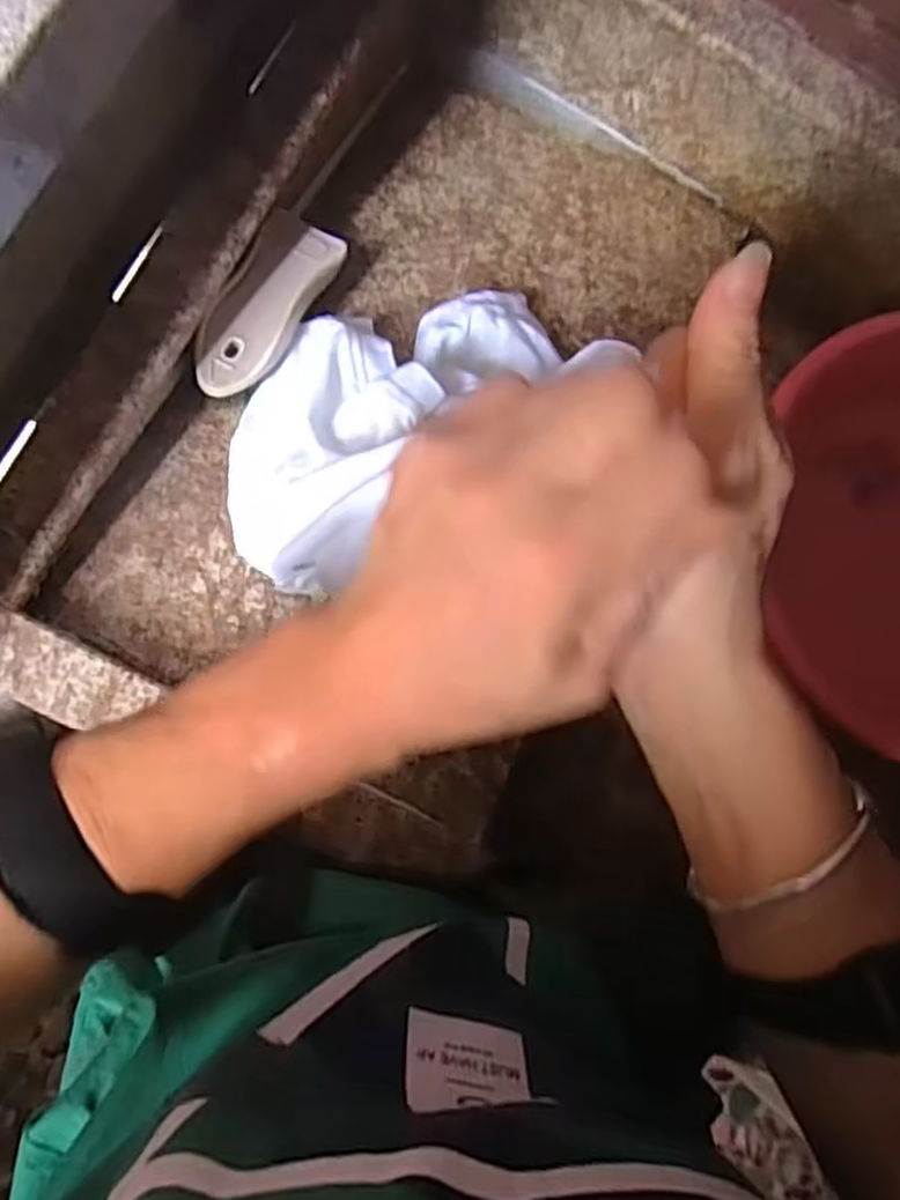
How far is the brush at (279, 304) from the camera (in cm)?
50.9
